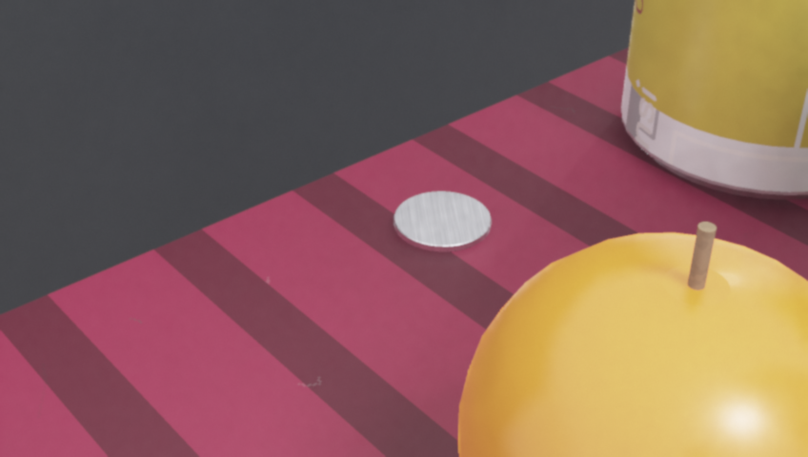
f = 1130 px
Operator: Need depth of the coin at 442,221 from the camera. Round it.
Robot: about 28 cm
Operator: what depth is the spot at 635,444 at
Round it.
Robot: about 15 cm
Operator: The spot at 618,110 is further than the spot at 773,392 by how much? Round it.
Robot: about 18 cm
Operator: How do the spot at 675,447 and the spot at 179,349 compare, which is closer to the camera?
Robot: the spot at 675,447
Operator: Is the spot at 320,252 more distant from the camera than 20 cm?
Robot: yes
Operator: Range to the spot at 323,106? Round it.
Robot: about 64 cm
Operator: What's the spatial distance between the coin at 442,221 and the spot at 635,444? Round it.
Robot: about 14 cm
